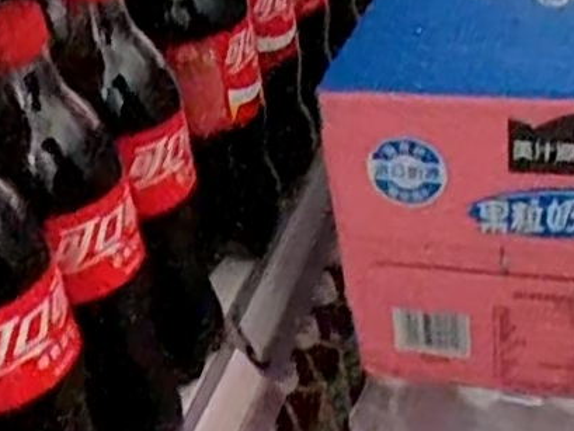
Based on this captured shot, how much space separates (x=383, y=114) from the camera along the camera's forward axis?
0.492m

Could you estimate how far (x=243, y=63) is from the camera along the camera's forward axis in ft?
1.824

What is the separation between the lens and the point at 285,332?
62.2 centimetres

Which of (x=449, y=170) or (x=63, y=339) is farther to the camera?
(x=449, y=170)

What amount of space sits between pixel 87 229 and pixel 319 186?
177 mm

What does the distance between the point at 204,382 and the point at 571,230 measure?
0.716ft

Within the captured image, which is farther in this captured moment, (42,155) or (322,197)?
(322,197)

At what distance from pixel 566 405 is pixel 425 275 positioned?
0.122m

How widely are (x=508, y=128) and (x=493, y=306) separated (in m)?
0.128

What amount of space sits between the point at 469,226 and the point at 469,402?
0.139 metres

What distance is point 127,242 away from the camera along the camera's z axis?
42.4 cm

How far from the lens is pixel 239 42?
0.547m

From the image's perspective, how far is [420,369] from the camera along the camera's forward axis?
60.2 cm

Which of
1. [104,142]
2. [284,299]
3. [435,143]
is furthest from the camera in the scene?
[284,299]

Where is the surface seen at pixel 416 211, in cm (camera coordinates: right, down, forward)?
(7.3, -0.2, 52.6)

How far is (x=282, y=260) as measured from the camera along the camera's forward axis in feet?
1.955

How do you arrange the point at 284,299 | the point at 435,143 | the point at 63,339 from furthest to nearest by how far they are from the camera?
the point at 284,299 → the point at 435,143 → the point at 63,339

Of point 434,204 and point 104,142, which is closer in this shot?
point 104,142

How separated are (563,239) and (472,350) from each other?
10.8 cm

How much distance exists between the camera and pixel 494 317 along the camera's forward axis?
1.831 feet

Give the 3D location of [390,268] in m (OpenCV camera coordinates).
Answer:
(0.062, 0.032, 0.563)

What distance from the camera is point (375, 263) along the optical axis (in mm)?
565

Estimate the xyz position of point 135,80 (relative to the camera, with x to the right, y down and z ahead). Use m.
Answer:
(-0.072, -0.064, 0.449)
